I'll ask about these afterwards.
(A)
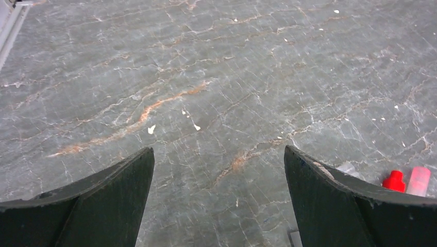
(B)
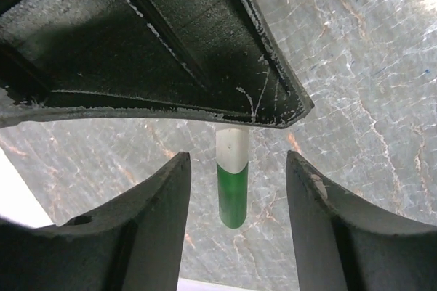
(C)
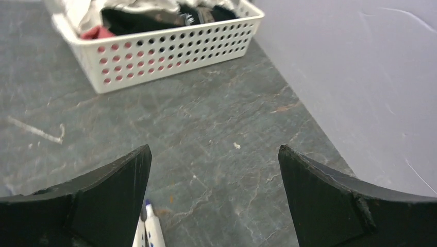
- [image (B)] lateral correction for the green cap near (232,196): Left: 0.002m
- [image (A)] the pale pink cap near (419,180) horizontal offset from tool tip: Right: 0.178m
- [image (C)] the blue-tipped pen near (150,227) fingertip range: 0.106m
